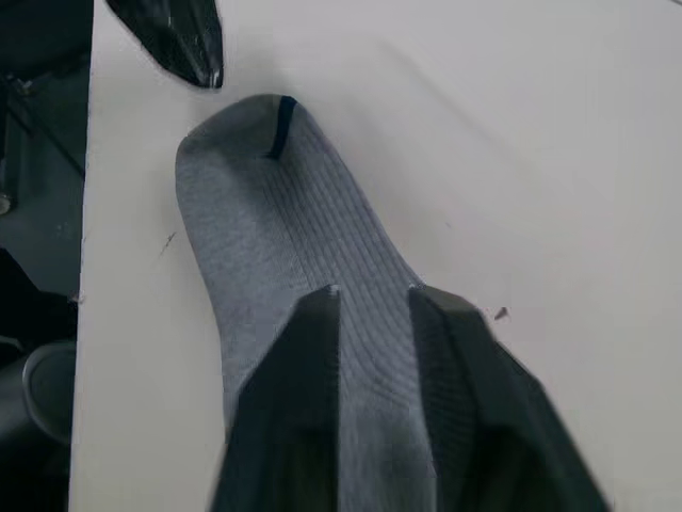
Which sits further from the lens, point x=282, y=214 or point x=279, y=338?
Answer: point x=282, y=214
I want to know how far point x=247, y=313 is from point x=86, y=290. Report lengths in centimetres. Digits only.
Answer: 8.7
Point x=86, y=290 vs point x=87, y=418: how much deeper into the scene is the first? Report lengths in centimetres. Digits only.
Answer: 3.5
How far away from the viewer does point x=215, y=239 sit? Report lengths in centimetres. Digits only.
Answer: 18.2
